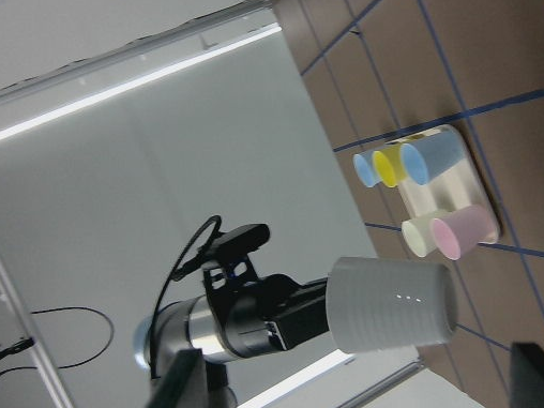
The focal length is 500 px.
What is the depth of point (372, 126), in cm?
113.2
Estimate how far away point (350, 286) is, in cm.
35.8
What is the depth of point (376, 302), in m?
0.344
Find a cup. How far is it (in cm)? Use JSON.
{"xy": [470, 225], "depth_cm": 81.5}
